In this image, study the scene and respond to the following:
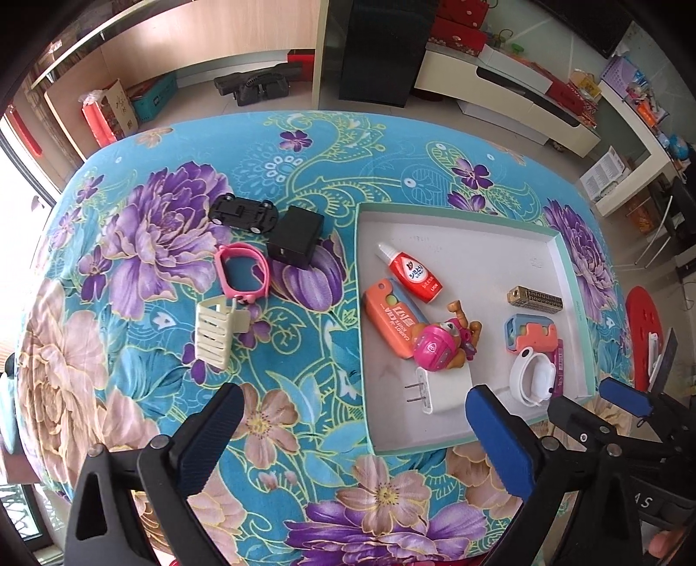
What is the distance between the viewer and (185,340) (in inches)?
8.43

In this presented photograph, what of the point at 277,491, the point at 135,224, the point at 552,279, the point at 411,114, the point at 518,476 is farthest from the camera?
the point at 411,114

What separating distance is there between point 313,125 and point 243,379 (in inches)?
12.94

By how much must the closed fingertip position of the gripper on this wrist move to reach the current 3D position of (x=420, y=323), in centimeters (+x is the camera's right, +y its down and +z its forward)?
(5.6, -2.1, 8.5)

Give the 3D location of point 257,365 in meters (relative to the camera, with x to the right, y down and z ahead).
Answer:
(-0.083, 0.052, 0.220)

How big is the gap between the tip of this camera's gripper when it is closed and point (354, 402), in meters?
0.103

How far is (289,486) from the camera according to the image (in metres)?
0.188

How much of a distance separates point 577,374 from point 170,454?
1.324 ft

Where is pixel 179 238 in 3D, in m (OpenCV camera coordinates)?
(-0.193, -0.076, 0.245)

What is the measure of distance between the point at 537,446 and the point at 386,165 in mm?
326

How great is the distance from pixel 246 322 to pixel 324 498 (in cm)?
17.2

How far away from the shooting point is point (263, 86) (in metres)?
0.880

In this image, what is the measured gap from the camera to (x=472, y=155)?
0.331m

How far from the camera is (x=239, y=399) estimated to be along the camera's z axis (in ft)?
0.331

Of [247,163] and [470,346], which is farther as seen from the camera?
[247,163]

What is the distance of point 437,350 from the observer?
184 millimetres

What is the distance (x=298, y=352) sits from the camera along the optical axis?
0.229 metres

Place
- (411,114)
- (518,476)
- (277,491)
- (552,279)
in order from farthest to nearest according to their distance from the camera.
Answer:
(411,114)
(552,279)
(277,491)
(518,476)

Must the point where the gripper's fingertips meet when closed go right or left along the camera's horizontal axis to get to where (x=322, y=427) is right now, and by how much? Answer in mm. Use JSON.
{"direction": "left", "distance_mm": 26}

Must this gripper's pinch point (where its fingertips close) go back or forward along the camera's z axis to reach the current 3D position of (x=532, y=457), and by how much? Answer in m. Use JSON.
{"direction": "back", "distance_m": 0.072}

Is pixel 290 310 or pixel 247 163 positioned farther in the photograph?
pixel 247 163

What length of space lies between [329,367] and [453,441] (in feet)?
0.423

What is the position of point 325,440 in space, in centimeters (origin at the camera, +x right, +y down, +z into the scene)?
(-2.4, 11.4, 20.7)

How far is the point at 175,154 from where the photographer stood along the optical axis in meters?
0.275

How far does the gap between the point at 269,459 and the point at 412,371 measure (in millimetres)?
151

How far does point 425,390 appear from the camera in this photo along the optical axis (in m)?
0.213
